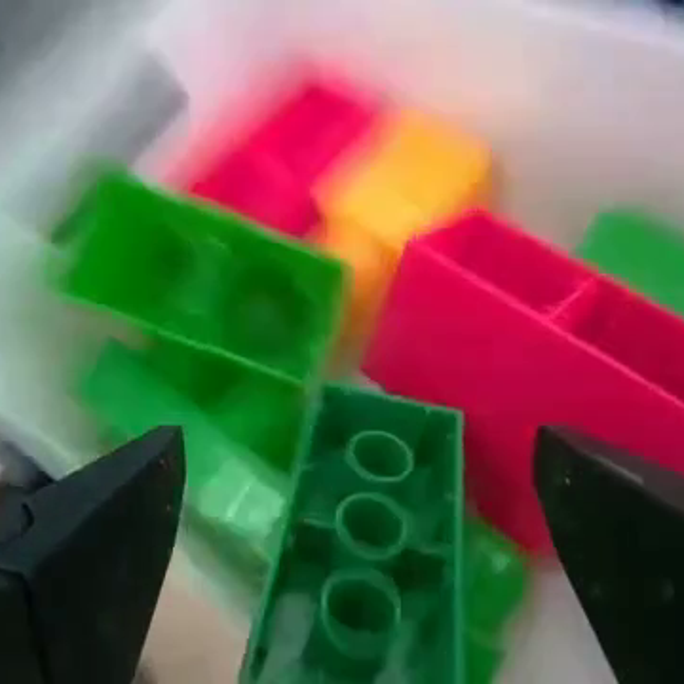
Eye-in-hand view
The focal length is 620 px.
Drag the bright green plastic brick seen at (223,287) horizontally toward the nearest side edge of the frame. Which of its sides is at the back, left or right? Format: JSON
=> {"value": "right"}
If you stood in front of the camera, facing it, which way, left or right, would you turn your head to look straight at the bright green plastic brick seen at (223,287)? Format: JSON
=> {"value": "right"}
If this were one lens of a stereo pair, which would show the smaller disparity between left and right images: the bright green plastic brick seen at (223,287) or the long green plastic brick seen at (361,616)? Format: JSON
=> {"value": "the bright green plastic brick"}
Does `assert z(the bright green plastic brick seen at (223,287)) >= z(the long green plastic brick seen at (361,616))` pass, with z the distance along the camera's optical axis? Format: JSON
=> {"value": "yes"}
